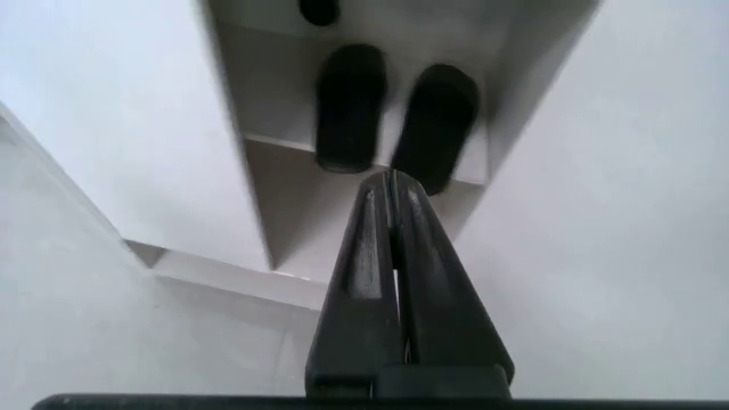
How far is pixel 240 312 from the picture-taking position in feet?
2.293

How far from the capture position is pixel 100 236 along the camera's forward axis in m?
0.795

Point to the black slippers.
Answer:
(432, 125)
